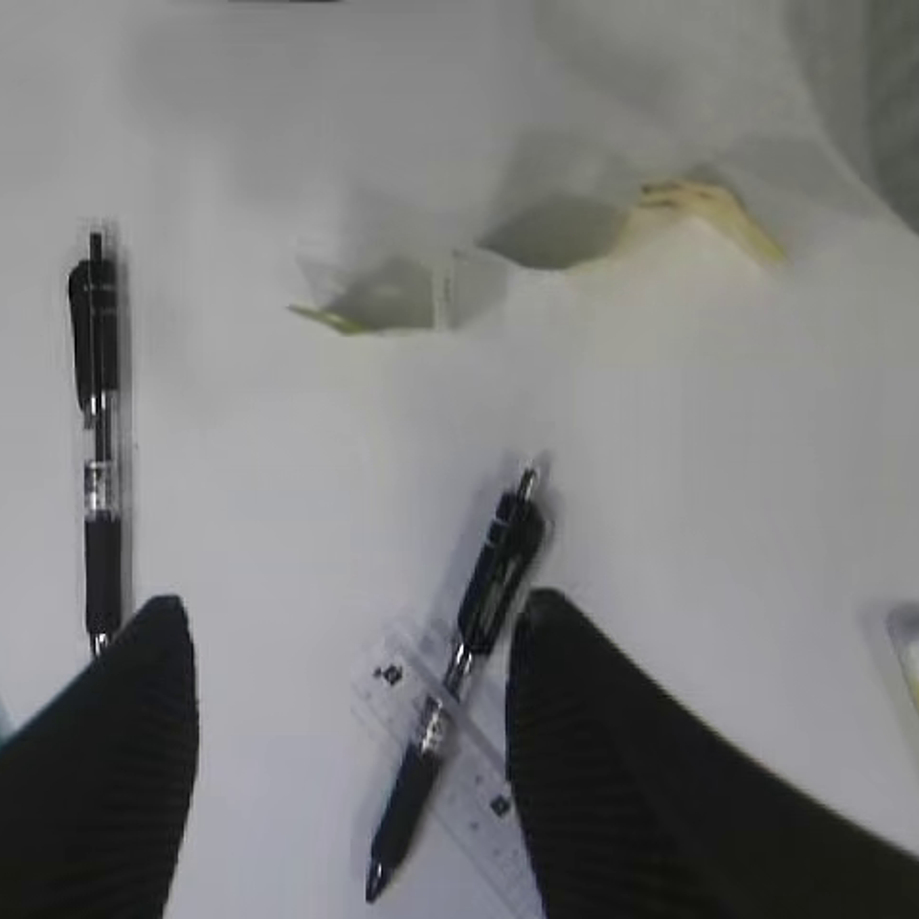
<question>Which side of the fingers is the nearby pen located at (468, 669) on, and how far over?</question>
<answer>41 mm right</answer>
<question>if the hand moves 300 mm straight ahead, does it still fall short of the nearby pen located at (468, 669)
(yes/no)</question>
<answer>No</answer>
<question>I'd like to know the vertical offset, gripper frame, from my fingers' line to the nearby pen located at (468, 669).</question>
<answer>118 mm down</answer>
